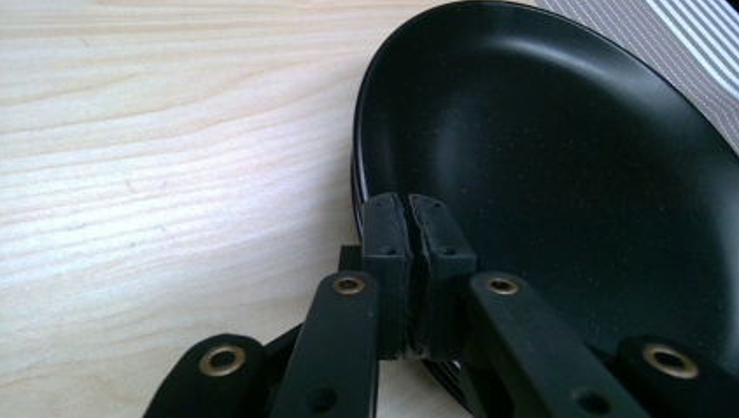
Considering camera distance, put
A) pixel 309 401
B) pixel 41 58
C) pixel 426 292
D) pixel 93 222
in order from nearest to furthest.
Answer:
1. pixel 309 401
2. pixel 426 292
3. pixel 93 222
4. pixel 41 58

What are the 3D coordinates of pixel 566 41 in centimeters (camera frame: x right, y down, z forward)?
(11.0, -9.4, 21.0)

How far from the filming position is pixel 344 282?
7.4 cm

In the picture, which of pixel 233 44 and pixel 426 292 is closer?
pixel 426 292

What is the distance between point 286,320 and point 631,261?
0.525ft

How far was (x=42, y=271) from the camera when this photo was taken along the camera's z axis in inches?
5.13

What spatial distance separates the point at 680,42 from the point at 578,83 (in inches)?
9.09

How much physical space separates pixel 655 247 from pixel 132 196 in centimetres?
23.6

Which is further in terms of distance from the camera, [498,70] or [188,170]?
[498,70]

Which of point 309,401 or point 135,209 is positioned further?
point 135,209

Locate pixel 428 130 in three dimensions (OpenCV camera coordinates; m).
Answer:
(0.028, -0.037, 0.179)

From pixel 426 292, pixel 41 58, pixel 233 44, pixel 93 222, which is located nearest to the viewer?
pixel 426 292

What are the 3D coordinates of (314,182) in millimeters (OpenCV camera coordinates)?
(-25, -12, 176)

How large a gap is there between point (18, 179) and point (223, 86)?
0.088 meters

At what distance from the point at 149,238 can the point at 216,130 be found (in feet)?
0.186

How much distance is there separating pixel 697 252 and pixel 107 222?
0.856ft

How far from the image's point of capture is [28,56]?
0.161 meters

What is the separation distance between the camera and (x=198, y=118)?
0.173m

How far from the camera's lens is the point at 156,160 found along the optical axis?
0.521 feet

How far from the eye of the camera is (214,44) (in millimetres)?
193

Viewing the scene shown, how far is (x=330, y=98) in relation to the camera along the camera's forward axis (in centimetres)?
20.0

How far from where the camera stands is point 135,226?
5.73 inches

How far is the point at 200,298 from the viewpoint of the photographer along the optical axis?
5.57 inches
